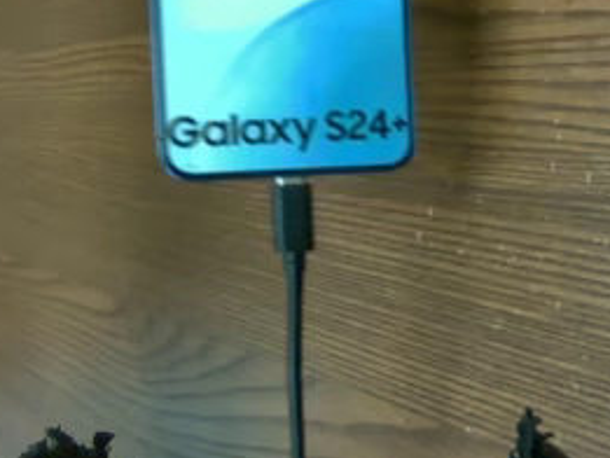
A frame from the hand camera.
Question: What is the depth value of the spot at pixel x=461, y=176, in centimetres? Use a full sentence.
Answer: The spot at pixel x=461, y=176 is at a depth of 27.2 centimetres.

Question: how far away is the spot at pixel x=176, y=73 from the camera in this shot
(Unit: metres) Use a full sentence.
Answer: Relative to the camera, the spot at pixel x=176, y=73 sits at a depth of 0.214 metres.

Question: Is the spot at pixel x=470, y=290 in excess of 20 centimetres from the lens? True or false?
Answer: true

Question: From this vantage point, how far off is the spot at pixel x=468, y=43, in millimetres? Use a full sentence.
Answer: The range from the camera to the spot at pixel x=468, y=43 is 267 millimetres.

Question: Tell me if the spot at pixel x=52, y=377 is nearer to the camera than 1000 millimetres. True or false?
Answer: true

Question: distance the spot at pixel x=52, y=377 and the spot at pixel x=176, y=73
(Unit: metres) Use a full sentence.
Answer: The direct distance between the spot at pixel x=52, y=377 and the spot at pixel x=176, y=73 works out to 0.401 metres.

